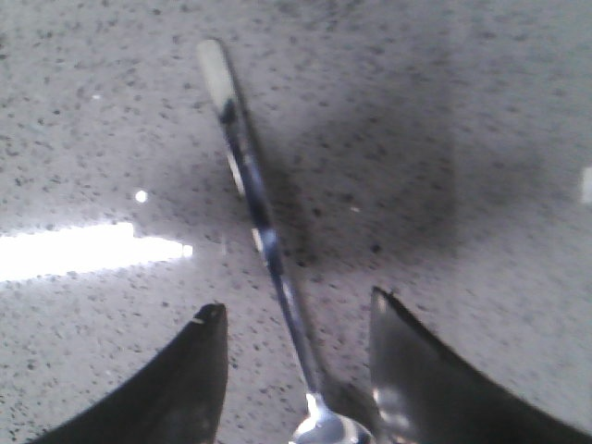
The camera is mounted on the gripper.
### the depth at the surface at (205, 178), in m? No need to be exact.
Maybe 0.16 m.

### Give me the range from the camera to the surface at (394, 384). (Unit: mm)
Somewhere near 94 mm.

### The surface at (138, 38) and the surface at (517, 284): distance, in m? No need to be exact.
I'd say 0.17 m.

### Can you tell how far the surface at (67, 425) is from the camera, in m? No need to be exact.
Close to 0.07 m.

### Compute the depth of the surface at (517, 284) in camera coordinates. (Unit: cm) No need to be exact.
Its depth is about 18 cm.

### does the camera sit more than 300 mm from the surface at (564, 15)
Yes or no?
no

